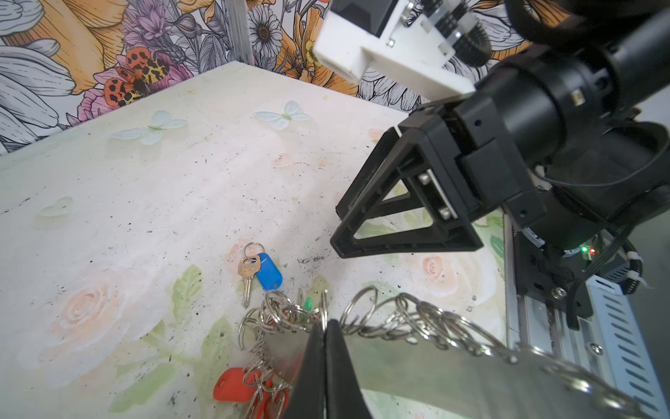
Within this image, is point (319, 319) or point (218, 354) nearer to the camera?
point (319, 319)

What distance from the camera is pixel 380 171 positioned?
13.4 centimetres

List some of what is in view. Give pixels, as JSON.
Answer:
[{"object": "keyring", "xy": [434, 366]}]

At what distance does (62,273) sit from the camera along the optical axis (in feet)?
0.819

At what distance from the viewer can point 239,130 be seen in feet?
1.462

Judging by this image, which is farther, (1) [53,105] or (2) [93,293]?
(1) [53,105]

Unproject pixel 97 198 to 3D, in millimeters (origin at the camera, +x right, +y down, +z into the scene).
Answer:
(-310, -4, 318)

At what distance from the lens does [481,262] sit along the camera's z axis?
0.294 meters

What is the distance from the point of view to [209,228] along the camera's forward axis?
29.9 cm

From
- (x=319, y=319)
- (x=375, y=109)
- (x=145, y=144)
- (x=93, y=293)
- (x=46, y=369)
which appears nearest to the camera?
(x=319, y=319)

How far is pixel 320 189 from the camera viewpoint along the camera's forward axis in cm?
35.8

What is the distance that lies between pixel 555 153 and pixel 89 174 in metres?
0.524

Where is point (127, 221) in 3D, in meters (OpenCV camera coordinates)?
(-0.251, 0.024, 0.297)

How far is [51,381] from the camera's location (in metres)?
0.192

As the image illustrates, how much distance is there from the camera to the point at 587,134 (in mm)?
120

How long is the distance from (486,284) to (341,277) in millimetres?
170

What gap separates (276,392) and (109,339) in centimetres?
16.2

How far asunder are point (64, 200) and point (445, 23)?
46.3 centimetres
